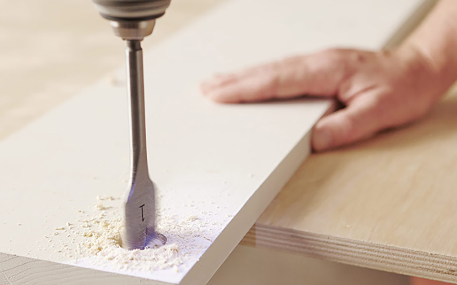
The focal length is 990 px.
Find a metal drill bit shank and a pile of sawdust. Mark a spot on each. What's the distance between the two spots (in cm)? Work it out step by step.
Metal drill bit shank: at (139, 160), depth: about 59.5 cm
Pile of sawdust: at (119, 258), depth: about 59.5 cm
Difference across the image: about 6.0 cm
Depth difference = 59.5 - 59.5 = 0.0 cm
Straight-line distance = sqrt(difference across the image^2 + depth difference^2) = sqrt(6.0^2 + 0.0^2) = 6.0 cm
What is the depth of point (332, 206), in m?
0.70
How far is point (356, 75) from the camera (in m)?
0.82
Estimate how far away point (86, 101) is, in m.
0.85
